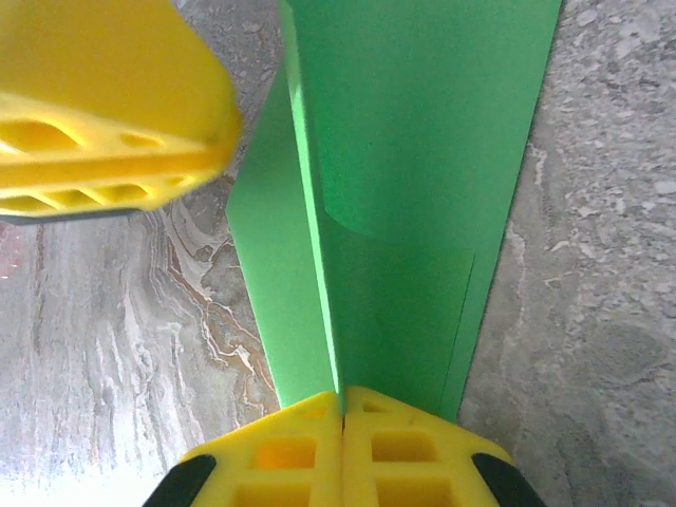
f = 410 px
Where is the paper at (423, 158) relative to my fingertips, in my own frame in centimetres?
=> Go 2.1cm right, 4.9cm up and 3.7cm forward.
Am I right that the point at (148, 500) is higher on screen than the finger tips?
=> No.
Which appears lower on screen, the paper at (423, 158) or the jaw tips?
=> In the frame, the jaw tips appear lower than the paper at (423, 158).
